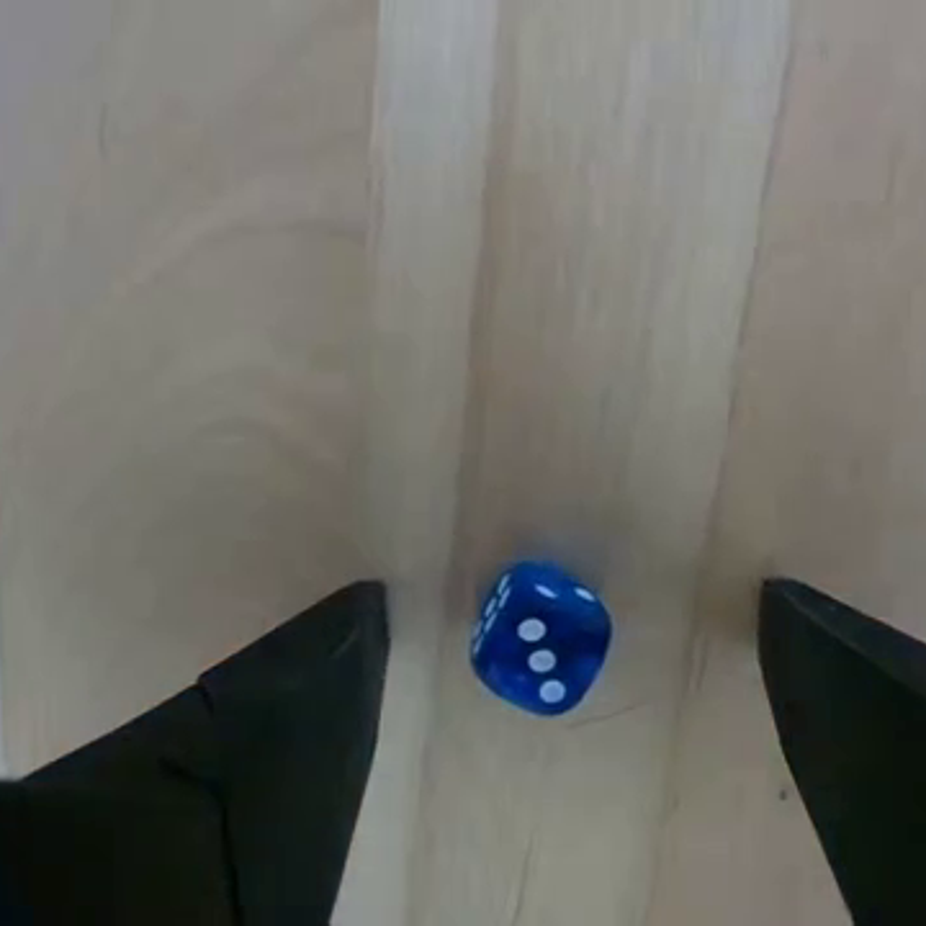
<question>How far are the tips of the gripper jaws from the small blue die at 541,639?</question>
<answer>About 0.009 meters straight-line.</answer>
